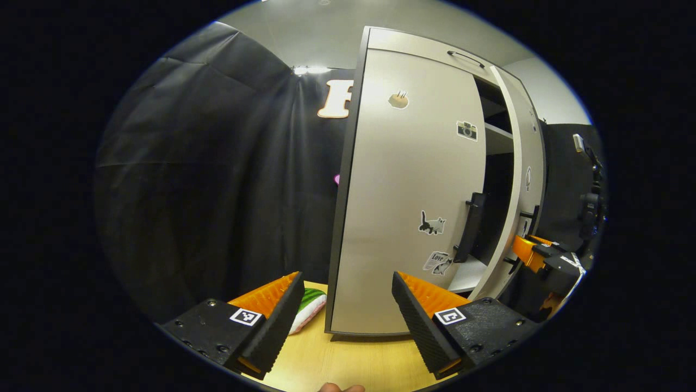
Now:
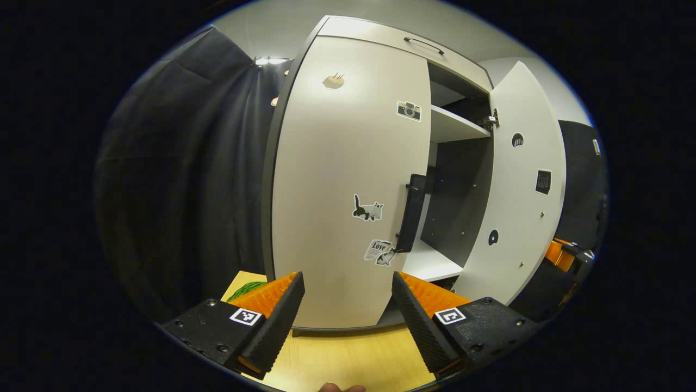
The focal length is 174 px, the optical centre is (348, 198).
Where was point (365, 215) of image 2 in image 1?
[429, 230]
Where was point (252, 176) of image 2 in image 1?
[302, 186]
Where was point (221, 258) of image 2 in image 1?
[265, 263]
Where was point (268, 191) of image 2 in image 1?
[342, 205]
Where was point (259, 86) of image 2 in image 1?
[302, 96]
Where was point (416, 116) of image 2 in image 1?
[473, 136]
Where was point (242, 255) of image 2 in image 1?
[286, 261]
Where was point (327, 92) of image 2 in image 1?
[394, 111]
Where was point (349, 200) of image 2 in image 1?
[417, 216]
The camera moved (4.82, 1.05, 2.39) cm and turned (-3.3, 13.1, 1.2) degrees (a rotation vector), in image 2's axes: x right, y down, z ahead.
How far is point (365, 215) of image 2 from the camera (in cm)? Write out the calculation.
Same point in image 1: (429, 230)
Lens distortion: too large to triangulate
Estimated depth ≈ 28.0 cm
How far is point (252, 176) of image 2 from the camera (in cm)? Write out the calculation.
Same point in image 1: (302, 186)
Lens distortion: too large to triangulate
Estimated depth ≈ 81.4 cm
